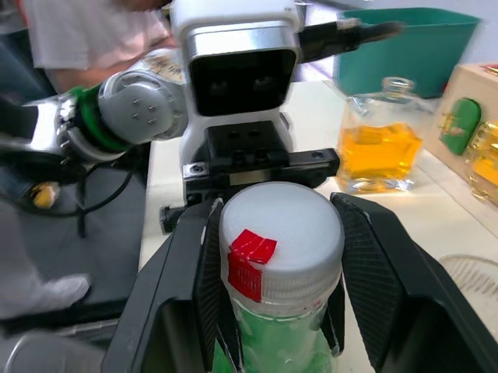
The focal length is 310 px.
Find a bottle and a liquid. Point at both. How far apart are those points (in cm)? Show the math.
Bottle: at (384, 123), depth: about 34.6 cm
Liquid: at (377, 155), depth: about 36.4 cm
Offset in the image plane: about 3.4 cm
Depth offset = 36.4 - 34.6 = 1.8 cm
Straight-line distance = sqrt(offset in the image plane^2 + depth offset^2) = sqrt(3.4^2 + 1.8^2) = 3.8 cm
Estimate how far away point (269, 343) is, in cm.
9.8
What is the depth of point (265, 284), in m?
0.079
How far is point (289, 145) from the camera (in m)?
0.151
